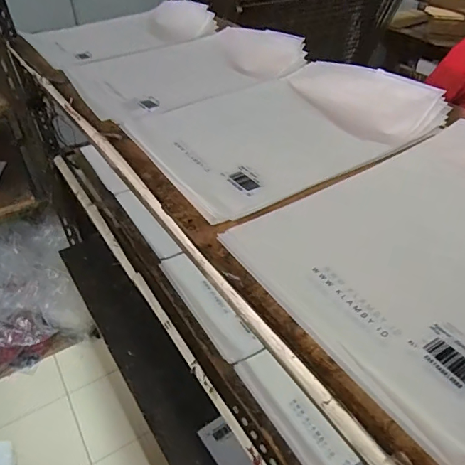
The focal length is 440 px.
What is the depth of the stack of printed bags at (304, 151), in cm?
66.5
